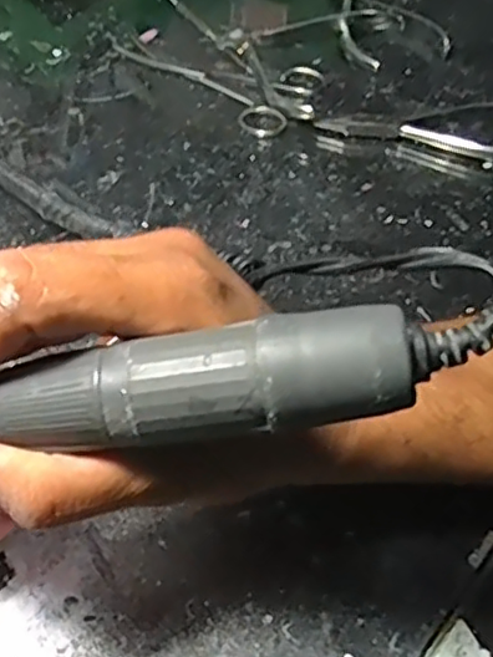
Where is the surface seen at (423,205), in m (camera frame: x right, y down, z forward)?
(0.092, -0.064, 0.390)

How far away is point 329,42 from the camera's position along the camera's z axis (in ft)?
1.606

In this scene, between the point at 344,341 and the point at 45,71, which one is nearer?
the point at 344,341

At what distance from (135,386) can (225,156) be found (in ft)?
0.877

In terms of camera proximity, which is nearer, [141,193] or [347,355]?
[347,355]

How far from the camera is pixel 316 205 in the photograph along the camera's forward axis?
0.391 m

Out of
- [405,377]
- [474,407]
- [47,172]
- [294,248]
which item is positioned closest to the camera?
[405,377]

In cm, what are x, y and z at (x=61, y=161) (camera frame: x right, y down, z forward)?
(-10.5, -9.6, 41.5)

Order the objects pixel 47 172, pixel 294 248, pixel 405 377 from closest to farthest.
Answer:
1. pixel 405 377
2. pixel 294 248
3. pixel 47 172

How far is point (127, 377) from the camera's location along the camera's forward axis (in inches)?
7.01

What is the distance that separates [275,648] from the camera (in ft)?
0.808

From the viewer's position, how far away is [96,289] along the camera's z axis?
0.180 metres

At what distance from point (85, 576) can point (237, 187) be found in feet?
0.732

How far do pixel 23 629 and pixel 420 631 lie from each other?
0.437 feet

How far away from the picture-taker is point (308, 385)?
17.1 cm

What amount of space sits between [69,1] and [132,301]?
45.2 cm

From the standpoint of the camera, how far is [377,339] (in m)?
0.170

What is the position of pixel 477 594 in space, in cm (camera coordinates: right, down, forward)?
(7.9, 9.1, 26.1)

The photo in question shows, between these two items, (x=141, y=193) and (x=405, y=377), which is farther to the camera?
(x=141, y=193)

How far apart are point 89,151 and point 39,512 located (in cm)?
28.5

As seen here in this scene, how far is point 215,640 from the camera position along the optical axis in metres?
0.247

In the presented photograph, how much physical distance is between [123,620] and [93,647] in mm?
13

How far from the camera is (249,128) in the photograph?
1.426 ft
